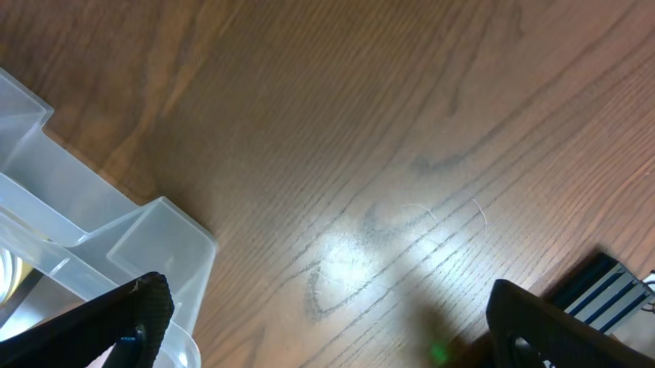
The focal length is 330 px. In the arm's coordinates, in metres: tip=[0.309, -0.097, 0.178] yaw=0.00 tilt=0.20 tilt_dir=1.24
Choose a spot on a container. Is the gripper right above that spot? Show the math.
Container: pixel (94, 239)
Spot straight below the gripper: (310, 170)
Gap right in the picture: about -0.186 m
Gap up in the picture: about -0.060 m
Picture right, in the arm's axes = (cos(yaw), sin(yaw)) = (cos(0.00), sin(0.00)) = (1.000, 0.000)
Picture up, in the arm's axes = (-sin(yaw), cos(yaw)) = (0.000, 1.000)
Move = gap right * picture right + gap up * picture up = -0.186 * (1.000, 0.000) + (-0.060) * (0.000, 1.000) = (-0.186, -0.060) m
Goal = tip + move = (0.309, -0.097) + (-0.186, -0.060) = (0.123, -0.157) m
Length of the move = sqrt((-0.186)^2 + (-0.060)^2) = 0.195 m
Lined up (within 0.02 m)? 0.195 >= 0.02, so no
